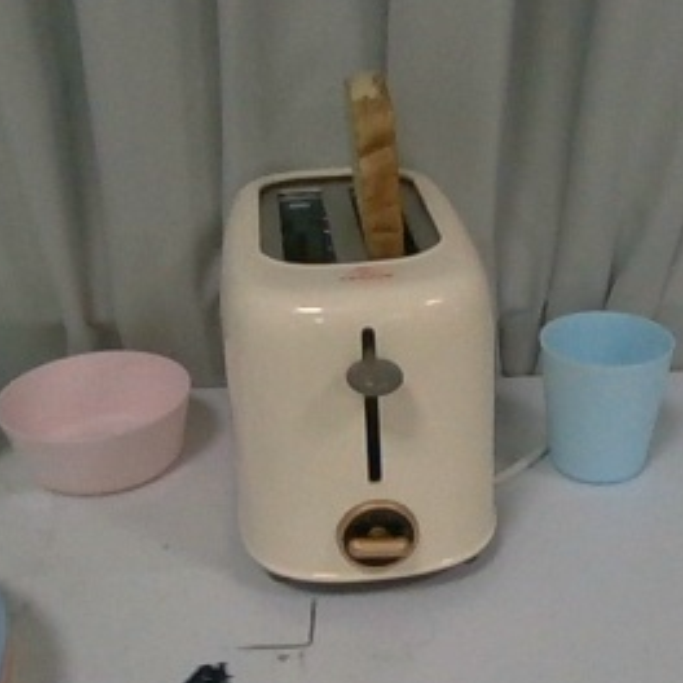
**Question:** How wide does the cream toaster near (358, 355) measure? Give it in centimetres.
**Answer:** Best guess: 12.4 cm.

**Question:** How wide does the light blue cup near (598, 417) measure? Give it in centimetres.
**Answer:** Best guess: 6.4 cm.

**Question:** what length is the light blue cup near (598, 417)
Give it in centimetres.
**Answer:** About 10.5 cm, I think.

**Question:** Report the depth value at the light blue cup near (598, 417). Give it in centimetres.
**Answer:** Somewhere near 58.6 cm.

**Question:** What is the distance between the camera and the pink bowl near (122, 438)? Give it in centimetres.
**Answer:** The pink bowl near (122, 438) sits about 59.0 cm away.

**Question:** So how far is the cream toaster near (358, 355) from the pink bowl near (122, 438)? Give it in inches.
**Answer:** It's about 7.7 in.

